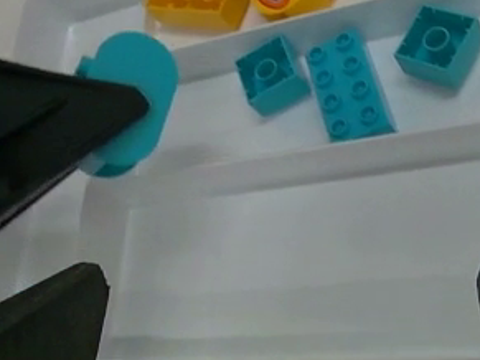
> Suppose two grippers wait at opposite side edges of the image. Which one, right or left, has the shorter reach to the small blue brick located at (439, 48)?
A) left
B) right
B)
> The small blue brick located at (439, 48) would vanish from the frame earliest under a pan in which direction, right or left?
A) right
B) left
B)
